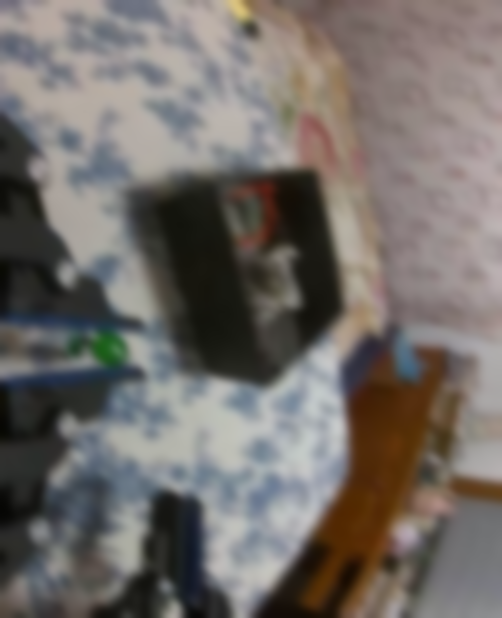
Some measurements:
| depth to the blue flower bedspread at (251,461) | 286 mm |
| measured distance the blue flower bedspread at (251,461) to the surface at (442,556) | 1767 mm |
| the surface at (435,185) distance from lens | 1679 mm |
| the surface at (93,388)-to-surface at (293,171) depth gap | 151 mm |
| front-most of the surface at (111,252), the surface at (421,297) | The surface at (111,252) |
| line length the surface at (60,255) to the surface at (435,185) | 2082 mm |
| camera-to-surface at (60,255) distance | 75 mm |
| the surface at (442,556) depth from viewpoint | 1214 mm |
